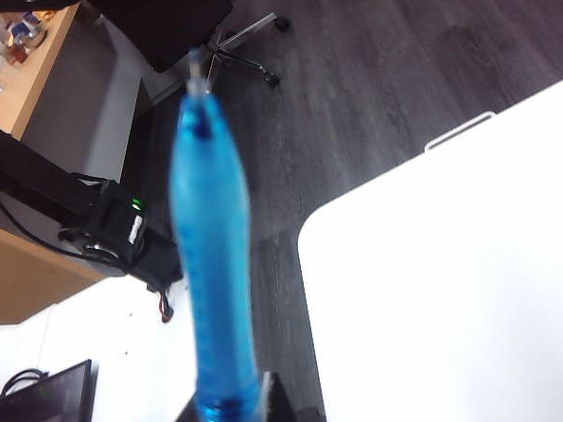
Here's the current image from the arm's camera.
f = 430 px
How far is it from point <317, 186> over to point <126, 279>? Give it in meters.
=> 0.99 m
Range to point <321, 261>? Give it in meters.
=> 0.52 m
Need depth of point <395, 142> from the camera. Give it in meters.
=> 1.43 m
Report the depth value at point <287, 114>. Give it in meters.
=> 1.85 m
